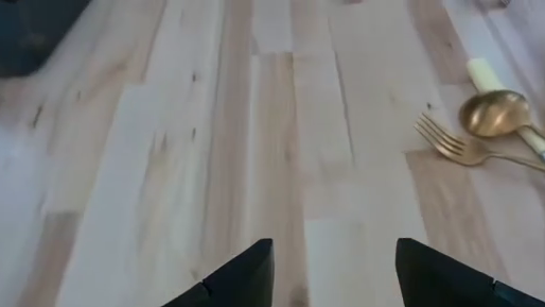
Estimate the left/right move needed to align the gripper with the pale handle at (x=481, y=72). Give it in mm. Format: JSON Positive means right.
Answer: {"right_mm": 157}
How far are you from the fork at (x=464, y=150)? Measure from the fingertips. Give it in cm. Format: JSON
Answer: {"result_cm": 21.6}
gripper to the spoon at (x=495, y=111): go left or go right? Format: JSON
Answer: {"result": "right"}
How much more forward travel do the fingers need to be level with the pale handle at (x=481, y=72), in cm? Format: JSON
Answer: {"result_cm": 24.7}
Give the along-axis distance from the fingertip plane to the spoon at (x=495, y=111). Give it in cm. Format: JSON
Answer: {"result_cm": 19.4}
